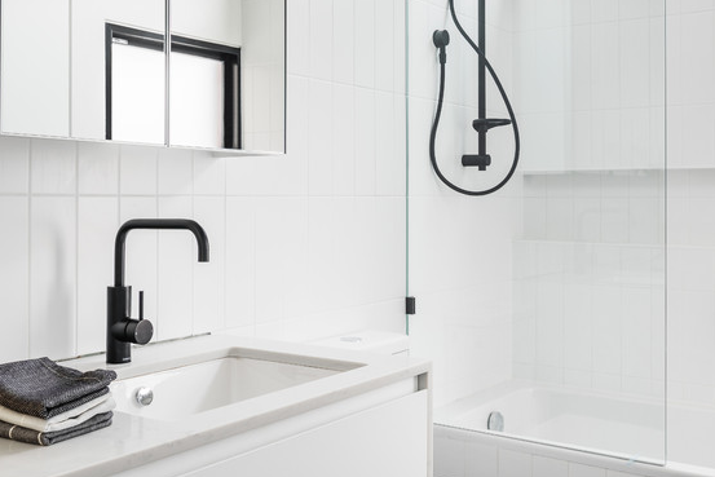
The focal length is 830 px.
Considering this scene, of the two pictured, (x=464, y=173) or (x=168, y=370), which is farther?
(x=464, y=173)

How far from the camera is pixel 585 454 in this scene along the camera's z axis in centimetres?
214

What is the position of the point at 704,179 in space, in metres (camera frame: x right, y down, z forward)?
(1.23, -0.21, 2.94)

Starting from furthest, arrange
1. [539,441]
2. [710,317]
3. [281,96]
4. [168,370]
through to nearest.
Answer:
[710,317], [539,441], [281,96], [168,370]

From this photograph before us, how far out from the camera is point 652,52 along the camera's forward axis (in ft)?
6.86

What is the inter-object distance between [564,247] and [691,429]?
107 cm

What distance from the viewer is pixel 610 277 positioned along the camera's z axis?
2.15m

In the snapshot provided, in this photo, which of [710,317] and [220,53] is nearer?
[220,53]

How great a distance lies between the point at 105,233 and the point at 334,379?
55 centimetres

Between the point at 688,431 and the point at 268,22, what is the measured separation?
6.68 ft

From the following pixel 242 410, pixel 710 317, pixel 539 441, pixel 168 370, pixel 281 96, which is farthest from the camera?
pixel 710 317

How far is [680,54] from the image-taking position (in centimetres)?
290

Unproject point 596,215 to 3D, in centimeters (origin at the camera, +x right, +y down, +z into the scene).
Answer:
(62, -6, 215)

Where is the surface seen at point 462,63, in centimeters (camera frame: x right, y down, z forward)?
(31, -51, 240)

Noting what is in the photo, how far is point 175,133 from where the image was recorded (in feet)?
5.20

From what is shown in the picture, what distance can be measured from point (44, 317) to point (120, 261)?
6.3 inches

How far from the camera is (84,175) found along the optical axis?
152 cm

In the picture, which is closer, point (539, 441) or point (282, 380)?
point (282, 380)

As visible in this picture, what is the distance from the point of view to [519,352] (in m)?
2.30

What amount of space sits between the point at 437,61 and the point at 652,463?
4.07ft

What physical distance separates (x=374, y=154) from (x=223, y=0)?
80cm

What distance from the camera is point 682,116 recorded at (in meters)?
2.90

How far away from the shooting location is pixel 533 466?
2210 millimetres
